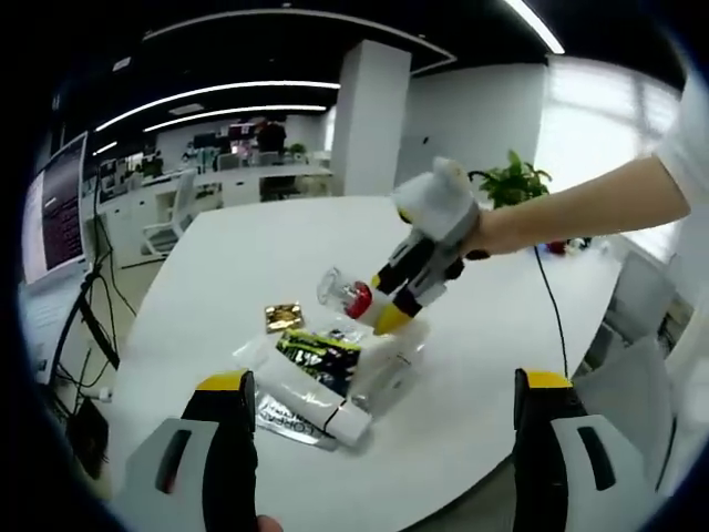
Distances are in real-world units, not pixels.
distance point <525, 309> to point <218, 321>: 23.8 in.
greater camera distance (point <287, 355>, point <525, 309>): Point <525, 309>.
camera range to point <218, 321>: 12.6 in.
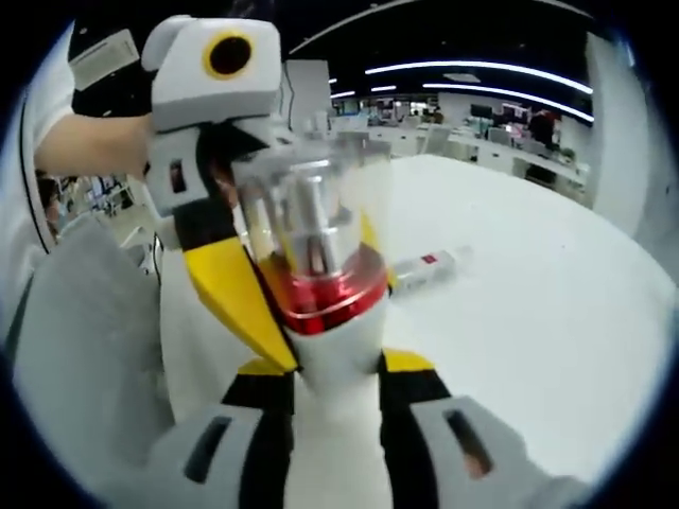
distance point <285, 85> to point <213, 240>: 191.9 in.
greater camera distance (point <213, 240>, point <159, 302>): Point <159, 302>.
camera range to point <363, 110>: 182.4 in.
